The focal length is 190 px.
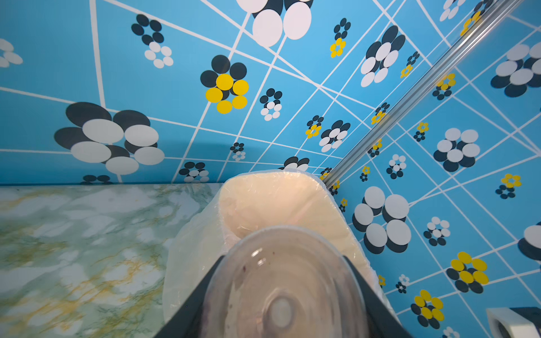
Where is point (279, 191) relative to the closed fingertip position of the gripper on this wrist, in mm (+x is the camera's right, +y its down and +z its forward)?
(1, 2, 231)

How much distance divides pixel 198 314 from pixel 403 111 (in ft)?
2.46

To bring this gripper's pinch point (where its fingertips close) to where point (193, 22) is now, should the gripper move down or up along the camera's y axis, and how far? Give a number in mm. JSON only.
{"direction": "up", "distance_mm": 243}

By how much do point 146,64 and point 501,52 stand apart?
80.2 centimetres

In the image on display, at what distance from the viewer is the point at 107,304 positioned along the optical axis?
306 millimetres

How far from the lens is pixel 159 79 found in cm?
32.7

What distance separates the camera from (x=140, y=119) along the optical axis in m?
0.36

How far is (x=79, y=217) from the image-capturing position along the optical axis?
35.5 centimetres

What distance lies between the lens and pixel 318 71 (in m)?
0.44

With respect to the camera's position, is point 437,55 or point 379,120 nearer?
point 437,55

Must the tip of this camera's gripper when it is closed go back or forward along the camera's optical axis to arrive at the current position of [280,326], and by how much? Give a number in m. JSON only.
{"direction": "back", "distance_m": 0.023}

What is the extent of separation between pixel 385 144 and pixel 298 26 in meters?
0.53

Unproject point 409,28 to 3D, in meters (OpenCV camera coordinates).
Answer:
(0.300, -0.283, 0.439)

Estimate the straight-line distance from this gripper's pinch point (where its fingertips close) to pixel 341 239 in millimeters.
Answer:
252

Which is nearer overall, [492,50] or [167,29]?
[167,29]

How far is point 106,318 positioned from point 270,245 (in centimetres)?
39.6

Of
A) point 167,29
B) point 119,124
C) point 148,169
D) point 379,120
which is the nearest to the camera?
point 167,29

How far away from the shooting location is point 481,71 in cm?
50.2

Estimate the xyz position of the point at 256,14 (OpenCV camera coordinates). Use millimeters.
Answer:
(-38, -221, 309)

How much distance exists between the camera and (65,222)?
0.34 metres

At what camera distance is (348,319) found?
6.7 cm

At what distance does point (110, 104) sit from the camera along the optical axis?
32.7cm

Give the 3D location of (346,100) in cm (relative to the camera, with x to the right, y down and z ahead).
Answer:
(19.1, -15.6, 54.4)

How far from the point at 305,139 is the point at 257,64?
0.29 metres

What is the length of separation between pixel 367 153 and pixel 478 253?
399mm

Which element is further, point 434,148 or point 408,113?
point 408,113

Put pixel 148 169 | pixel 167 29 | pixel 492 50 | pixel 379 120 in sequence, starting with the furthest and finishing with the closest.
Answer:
1. pixel 379 120
2. pixel 492 50
3. pixel 148 169
4. pixel 167 29
